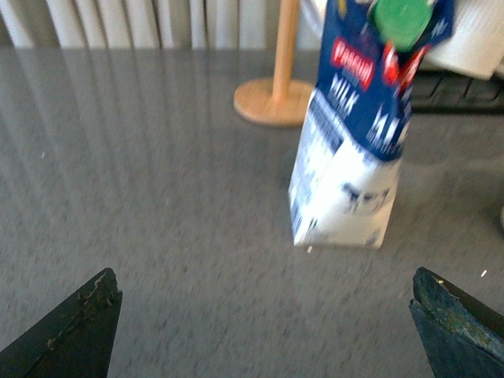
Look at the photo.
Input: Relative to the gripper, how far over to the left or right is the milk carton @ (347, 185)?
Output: 2.8 inches right.
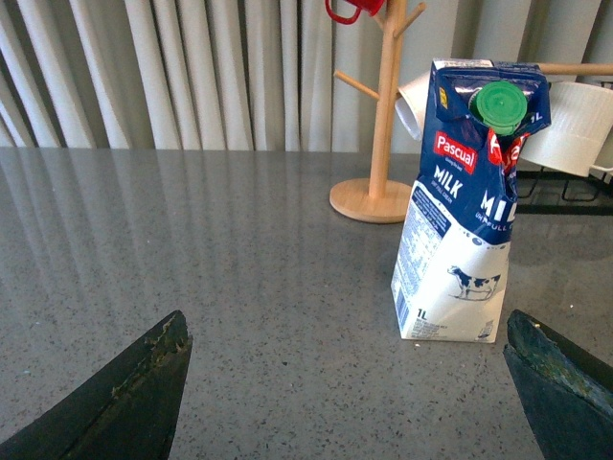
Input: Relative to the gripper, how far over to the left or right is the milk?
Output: 3.6 inches right.
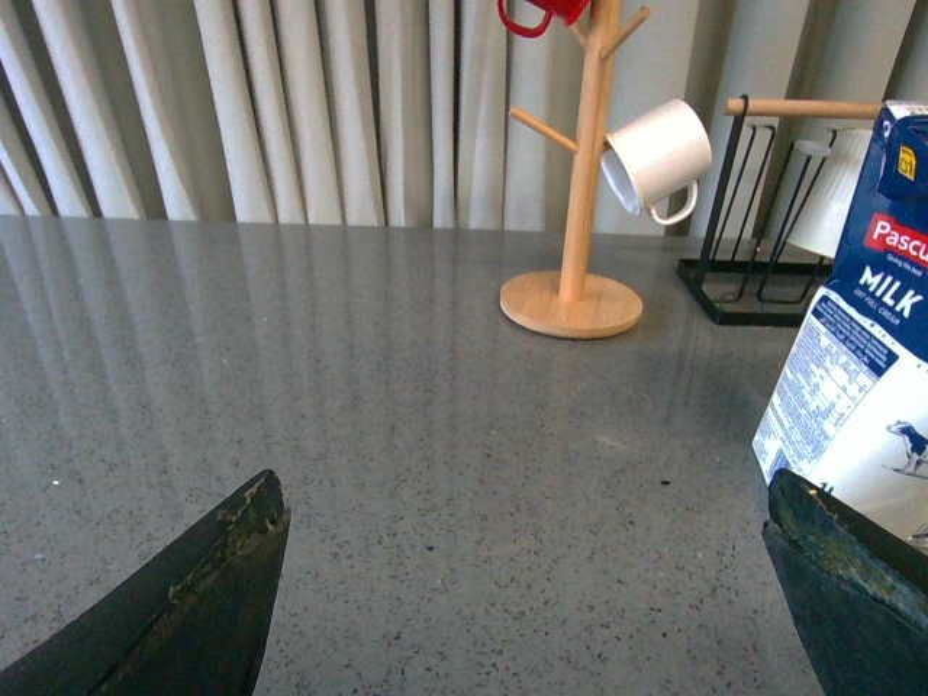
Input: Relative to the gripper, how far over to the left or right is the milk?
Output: 6.8 inches right.
